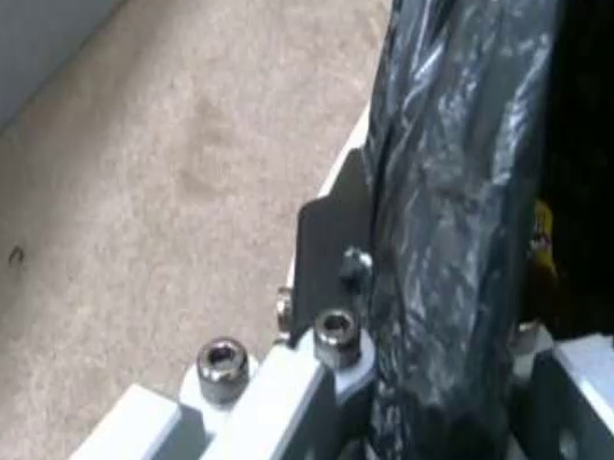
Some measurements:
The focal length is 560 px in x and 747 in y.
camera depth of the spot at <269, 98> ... 54 centimeters
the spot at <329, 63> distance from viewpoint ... 55 centimeters
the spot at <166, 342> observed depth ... 46 centimeters
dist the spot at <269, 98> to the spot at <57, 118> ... 24 centimeters
